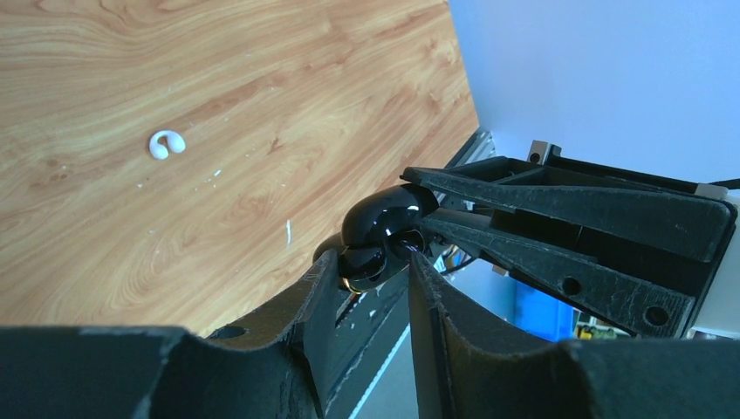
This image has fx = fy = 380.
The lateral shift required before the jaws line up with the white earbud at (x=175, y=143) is 17.4 centimetres to the left.
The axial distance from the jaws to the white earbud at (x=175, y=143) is 17.2 centimetres.
